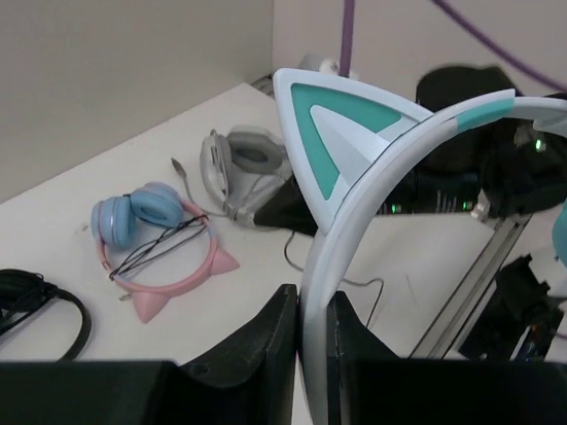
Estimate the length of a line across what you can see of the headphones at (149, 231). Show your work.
Actual size ≈ 18.8 cm
Opposite edges: (128, 195), (186, 292)
Size in the image = √((186 - 128)² + (292 - 195)²) = 113 px
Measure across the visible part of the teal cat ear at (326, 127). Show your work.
Actual size ≈ 3.8 cm
Opposite edges: (274, 81), (369, 165)
Size in the image = √((369 - 274)² + (165 - 81)²) = 127 px
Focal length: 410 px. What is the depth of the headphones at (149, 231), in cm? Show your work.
Distance from the camera = focal length × actual size / size in the image = 410 × 18.8 / 113 = 68.2 cm
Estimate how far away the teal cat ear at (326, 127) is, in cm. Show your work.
Distance from the camera = focal length × actual size / size in the image = 410 × 3.8 / 127 = 12.3 cm
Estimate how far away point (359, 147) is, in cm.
12.2
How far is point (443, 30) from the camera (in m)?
0.727
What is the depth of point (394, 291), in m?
0.685
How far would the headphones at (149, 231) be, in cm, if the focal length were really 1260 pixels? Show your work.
Distance from the camera = focal length × actual size / size in the image = 1260 × 18.8 / 113 = 209.6 cm
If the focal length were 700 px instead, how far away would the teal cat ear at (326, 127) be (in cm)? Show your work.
Distance from the camera = focal length × actual size / size in the image = 700 × 3.8 / 127 = 20.9 cm
